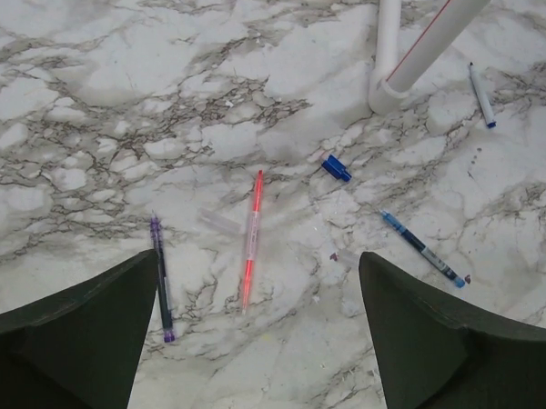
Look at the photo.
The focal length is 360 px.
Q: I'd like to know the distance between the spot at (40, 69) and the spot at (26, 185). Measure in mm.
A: That's roughly 123 millimeters.
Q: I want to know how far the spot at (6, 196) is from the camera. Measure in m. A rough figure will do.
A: Roughly 0.33 meters.
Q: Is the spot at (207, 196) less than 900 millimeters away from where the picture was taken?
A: yes
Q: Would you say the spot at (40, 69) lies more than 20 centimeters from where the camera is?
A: yes
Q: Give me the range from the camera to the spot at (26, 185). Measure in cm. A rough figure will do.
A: Maybe 33 centimeters.
